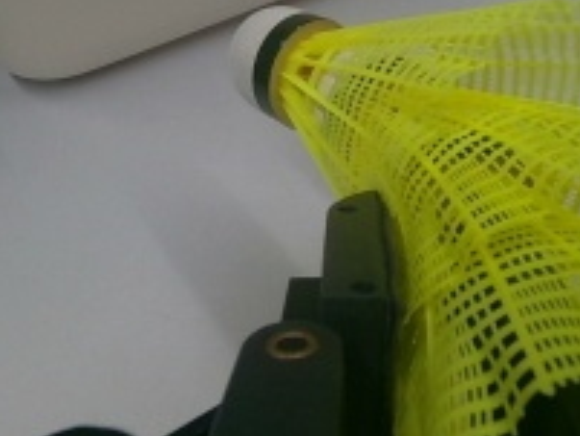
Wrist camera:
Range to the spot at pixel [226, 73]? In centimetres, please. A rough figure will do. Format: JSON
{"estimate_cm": 25}
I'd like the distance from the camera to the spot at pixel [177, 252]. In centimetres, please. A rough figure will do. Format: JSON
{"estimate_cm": 20}
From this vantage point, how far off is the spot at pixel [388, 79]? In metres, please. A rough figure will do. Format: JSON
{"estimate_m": 0.11}
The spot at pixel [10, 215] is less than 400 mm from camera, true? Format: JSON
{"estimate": true}
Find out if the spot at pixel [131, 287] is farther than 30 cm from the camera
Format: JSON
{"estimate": false}
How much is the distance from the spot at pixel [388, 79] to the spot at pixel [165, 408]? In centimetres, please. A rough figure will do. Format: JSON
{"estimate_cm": 10}
